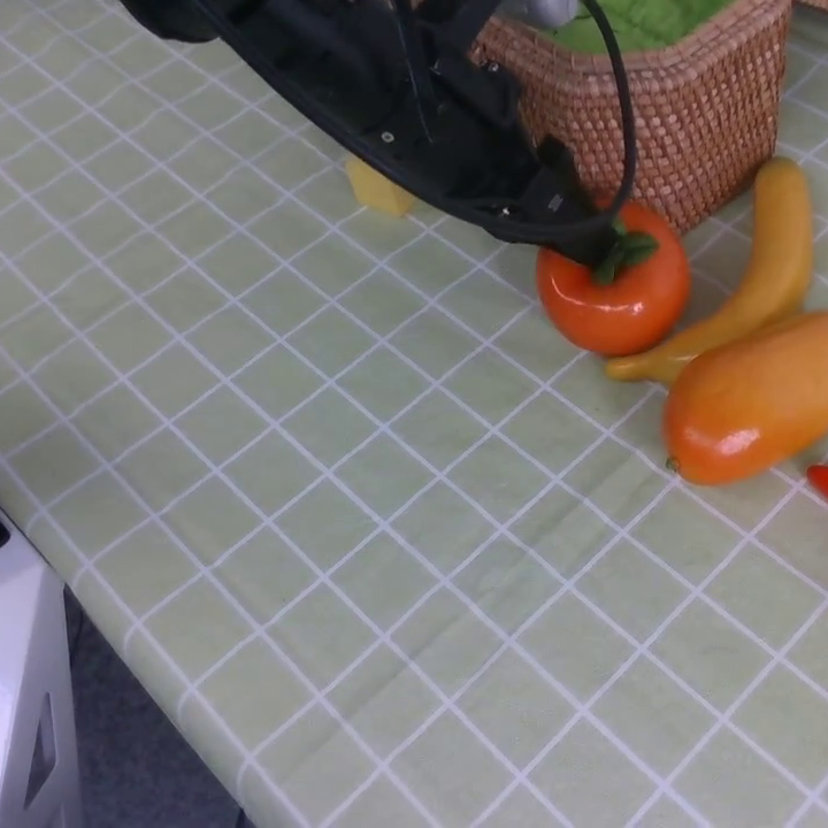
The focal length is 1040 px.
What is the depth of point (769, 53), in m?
0.562
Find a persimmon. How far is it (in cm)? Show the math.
Location: (618, 303)
Edges: (551, 322), (684, 251)
Apparent span = √((684 - 551)² + (322 - 251)²) = 151 px
True span ≈ 8.0 cm
Distance from the camera = focal length × true span / apparent span = 1040 × 8.0 / 151 = 55.1 cm
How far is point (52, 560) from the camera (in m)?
0.558
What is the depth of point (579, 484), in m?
0.545
